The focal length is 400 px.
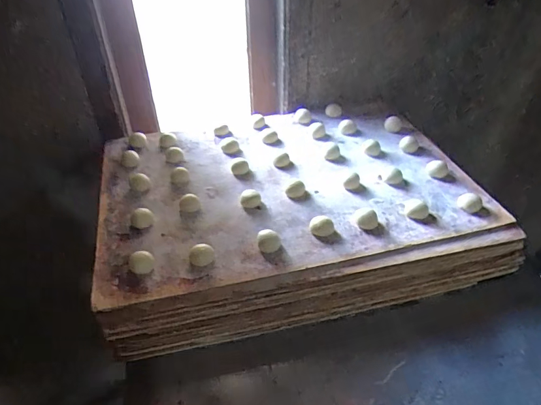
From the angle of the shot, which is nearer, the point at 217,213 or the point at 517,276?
the point at 217,213

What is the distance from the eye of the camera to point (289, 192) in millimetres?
660

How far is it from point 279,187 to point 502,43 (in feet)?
2.281

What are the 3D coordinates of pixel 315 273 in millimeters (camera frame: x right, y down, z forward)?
(59, 95, 536)

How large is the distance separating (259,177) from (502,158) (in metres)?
0.892

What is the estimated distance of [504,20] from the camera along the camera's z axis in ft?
3.012

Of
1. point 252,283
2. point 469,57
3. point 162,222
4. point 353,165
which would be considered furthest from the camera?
point 469,57

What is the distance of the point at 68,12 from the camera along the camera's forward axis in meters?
0.681

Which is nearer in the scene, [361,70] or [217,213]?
[217,213]

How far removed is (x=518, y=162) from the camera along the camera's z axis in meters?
1.242

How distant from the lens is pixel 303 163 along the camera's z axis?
740 millimetres

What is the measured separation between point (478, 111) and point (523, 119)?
15.8 centimetres

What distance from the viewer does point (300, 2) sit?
75.4 centimetres

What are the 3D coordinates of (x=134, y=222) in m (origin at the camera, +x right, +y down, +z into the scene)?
(-0.206, 0.031, 0.607)

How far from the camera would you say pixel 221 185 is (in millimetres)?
687

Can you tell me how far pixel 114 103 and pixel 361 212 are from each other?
0.545 m

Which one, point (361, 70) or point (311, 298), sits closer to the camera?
point (311, 298)

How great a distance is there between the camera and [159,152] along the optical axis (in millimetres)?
779

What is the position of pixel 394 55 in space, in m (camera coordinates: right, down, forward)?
(0.267, -0.317, 0.881)

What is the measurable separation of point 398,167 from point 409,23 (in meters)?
0.338

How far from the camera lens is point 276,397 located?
48.7 cm

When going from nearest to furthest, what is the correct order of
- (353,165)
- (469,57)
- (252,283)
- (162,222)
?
1. (252,283)
2. (162,222)
3. (353,165)
4. (469,57)

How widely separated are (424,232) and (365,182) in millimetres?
135
